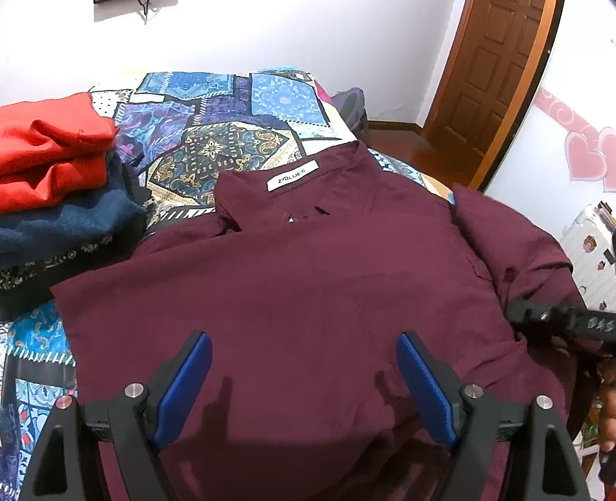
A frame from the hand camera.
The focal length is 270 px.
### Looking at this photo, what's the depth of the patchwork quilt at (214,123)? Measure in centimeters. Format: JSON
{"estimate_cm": 39.3}

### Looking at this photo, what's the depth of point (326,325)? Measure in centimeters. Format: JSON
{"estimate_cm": 18.2}

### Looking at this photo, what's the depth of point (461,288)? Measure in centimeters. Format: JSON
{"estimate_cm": 19.4}

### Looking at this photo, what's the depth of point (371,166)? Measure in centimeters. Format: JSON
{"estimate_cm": 30.8}

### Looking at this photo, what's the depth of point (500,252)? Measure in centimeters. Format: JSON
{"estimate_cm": 22.0}

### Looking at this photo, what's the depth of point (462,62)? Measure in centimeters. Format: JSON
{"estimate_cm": 141.3}

